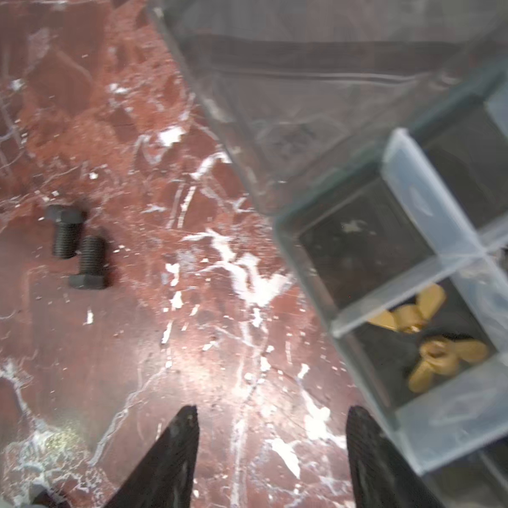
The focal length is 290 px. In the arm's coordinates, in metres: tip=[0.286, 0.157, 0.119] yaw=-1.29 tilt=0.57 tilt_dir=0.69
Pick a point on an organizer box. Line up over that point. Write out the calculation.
Organizer box: pixel (440, 211)
Spot straight below the gripper: (306, 341)
Offset right in the picture ≈ 0.070 m
Offset up in the picture ≈ 0.072 m
Picture right, in the arm's axes = (cos(yaw), sin(yaw)) = (cos(-1.29), sin(-1.29)) = (0.277, -0.961)
Picture up, in the arm's axes = (-sin(yaw), cos(yaw)) = (0.961, 0.277)
Move = offset right * picture right + offset up * picture up = 0.070 * (0.277, -0.961) + 0.072 * (0.961, 0.277) = (0.089, -0.047) m
New position = tip + move = (0.286, 0.157) + (0.089, -0.047) = (0.375, 0.110) m
Length of the move = sqrt(0.089^2 + (-0.047)^2) = 0.101 m
Lined up before moving (within 0.02 m)? 0.101 >= 0.02, so no
